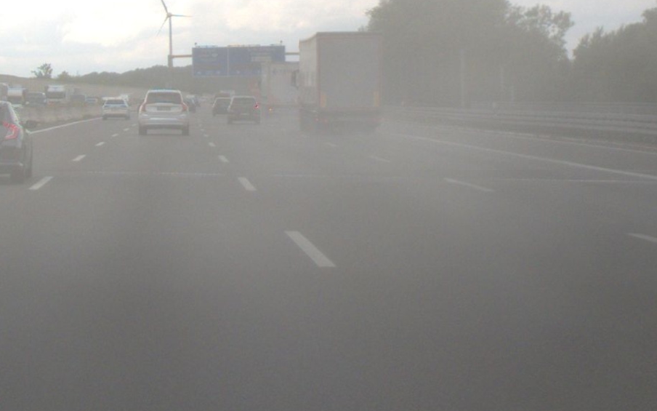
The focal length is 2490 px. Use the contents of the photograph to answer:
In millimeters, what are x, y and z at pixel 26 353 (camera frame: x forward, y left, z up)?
(15065, 1830, -894)

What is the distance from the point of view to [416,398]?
42.4 ft

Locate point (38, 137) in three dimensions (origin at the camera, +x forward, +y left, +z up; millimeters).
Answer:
(39803, 4640, 1073)

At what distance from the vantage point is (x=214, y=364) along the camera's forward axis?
14492 mm

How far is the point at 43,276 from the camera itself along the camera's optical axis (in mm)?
20971

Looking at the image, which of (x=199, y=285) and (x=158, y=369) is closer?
(x=158, y=369)

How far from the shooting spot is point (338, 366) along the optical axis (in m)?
14.3

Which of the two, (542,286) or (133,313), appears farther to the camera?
(542,286)

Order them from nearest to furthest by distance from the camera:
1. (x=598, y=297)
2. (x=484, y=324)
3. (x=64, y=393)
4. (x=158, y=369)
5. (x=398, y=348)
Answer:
(x=64, y=393)
(x=158, y=369)
(x=398, y=348)
(x=484, y=324)
(x=598, y=297)

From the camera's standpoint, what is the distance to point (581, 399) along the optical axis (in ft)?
42.3

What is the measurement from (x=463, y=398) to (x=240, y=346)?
300 centimetres

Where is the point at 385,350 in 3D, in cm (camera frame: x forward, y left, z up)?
(1530, -35, -88)

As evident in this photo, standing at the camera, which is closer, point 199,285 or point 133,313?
point 133,313

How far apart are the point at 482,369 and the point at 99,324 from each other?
11.6ft

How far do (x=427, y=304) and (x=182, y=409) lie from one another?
246 inches

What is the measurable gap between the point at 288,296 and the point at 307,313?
1.59 meters

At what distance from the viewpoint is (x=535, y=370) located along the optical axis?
14228mm

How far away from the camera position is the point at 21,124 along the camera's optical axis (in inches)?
1565

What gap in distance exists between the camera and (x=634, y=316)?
57.1ft

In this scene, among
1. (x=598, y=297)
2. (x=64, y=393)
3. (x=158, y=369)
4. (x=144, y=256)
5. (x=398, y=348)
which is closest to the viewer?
(x=64, y=393)

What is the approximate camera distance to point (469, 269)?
22.4 m

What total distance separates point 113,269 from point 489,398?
376 inches

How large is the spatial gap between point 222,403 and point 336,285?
7461 mm
